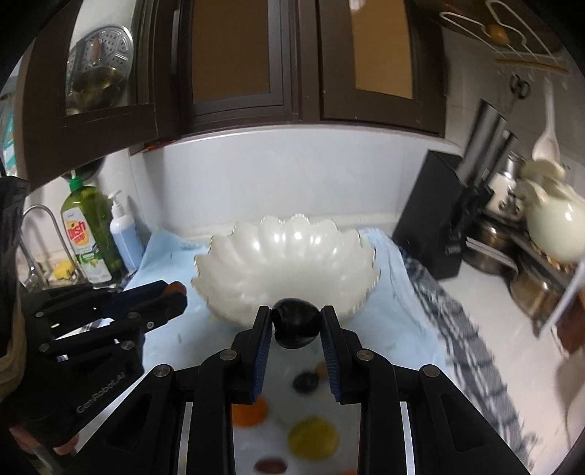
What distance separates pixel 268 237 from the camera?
0.44 meters

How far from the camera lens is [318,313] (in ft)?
0.38

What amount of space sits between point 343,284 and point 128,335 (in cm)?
30.8

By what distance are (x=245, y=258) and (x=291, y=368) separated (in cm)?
22.9

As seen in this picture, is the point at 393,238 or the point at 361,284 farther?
the point at 393,238

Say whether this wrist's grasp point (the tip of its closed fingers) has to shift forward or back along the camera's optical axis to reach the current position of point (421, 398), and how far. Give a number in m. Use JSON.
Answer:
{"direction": "back", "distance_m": 0.075}

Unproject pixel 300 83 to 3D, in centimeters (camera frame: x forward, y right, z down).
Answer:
(37.8, 1.0, -35.1)

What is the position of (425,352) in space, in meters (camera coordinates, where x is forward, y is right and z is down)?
(0.234, 0.166, 0.130)

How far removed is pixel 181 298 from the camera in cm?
13.9

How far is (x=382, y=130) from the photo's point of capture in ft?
1.33

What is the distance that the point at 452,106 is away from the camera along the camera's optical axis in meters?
0.39

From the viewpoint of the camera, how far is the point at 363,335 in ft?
0.91

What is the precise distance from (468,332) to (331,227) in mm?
311

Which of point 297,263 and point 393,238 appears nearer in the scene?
point 297,263

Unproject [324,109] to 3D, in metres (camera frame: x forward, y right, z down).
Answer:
(0.408, 0.061, -0.301)

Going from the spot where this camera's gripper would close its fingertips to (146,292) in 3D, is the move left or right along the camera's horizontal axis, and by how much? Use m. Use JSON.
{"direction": "left", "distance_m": 0.105}

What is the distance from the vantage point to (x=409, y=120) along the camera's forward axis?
1.415 feet

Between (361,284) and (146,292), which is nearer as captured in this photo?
(146,292)

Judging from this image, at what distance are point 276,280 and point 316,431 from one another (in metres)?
0.26

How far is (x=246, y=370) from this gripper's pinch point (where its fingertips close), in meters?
0.06

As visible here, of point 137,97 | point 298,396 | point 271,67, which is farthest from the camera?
point 271,67

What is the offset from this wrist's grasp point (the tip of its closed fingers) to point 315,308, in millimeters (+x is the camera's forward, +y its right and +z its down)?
(-13, 9, -6)

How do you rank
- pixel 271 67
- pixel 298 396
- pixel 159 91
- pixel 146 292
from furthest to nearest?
pixel 271 67 → pixel 159 91 → pixel 298 396 → pixel 146 292

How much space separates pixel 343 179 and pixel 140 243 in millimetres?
453

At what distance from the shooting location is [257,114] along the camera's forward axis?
46.2 centimetres

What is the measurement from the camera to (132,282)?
0.37 m

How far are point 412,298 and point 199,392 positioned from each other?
35.7cm
